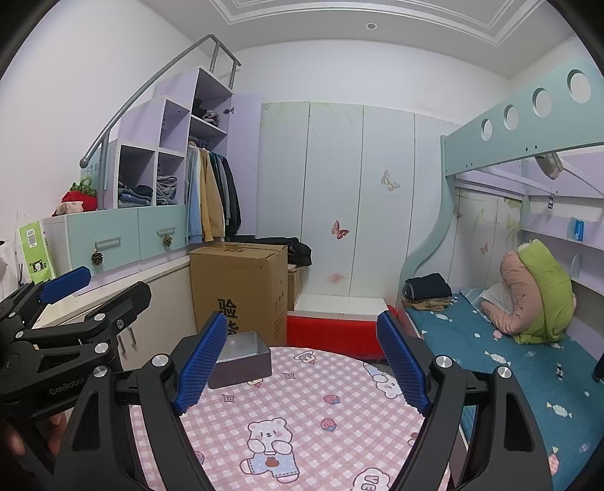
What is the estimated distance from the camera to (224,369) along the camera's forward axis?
401 mm

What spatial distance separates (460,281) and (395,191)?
90.5cm

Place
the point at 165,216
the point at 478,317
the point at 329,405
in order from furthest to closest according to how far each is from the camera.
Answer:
the point at 478,317
the point at 165,216
the point at 329,405

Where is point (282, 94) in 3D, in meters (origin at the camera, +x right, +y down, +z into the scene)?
(-0.159, -1.242, 1.521)

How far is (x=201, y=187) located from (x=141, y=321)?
79.7 centimetres

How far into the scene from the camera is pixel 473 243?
1503 millimetres

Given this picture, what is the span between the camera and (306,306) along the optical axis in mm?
1553

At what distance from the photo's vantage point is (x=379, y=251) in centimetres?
165.2

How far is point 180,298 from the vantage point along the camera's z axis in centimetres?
104.8

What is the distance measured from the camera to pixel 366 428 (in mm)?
311

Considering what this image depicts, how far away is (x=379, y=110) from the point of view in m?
1.449

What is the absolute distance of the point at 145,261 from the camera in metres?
0.921

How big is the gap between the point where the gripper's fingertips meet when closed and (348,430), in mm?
333

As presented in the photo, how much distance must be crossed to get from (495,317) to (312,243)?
1407mm

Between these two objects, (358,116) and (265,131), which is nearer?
(358,116)

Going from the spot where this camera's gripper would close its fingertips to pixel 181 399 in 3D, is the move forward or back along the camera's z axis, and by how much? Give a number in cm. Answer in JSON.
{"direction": "back", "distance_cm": 6.9}

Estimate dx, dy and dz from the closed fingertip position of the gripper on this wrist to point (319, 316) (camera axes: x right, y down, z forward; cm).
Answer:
(10.2, 37.4, 134.5)

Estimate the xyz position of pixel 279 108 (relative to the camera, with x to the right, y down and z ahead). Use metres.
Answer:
(-0.179, -1.117, 1.546)

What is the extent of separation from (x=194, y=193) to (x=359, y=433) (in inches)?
50.70

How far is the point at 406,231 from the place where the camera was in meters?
1.592

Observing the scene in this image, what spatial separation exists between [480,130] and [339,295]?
1.499m

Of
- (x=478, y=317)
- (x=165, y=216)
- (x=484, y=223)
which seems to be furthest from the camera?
(x=484, y=223)

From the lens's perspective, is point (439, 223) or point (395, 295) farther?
point (395, 295)

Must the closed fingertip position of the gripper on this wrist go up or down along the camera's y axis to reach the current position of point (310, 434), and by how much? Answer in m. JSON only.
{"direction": "down", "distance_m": 0.267}

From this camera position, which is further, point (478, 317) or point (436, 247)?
point (436, 247)

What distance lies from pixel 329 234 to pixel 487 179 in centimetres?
137.4

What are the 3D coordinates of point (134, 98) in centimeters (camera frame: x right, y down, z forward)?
(-76.9, -70.7, 67.3)
